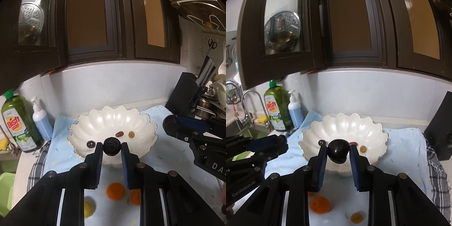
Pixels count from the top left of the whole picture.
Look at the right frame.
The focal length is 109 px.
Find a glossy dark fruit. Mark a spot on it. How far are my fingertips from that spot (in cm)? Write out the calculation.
Where the fingertips would meet: at (339, 148), depth ≈ 12.9 cm
Glossy dark fruit: at (336, 153), depth ≈ 11.6 cm
Forward = object depth − fingertip depth = 11.6 − 12.9 = -1.3 cm
Right of the fingertips ≈ -0.3 cm
Down from the fingertips ≈ 0.2 cm
Straight-line distance = √(forward² + right² + down²) = √((-1.3)² + (-0.3)² + 0.2²) = 1.3 cm
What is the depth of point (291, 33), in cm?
30.9
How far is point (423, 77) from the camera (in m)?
0.305
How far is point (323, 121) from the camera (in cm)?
44.3
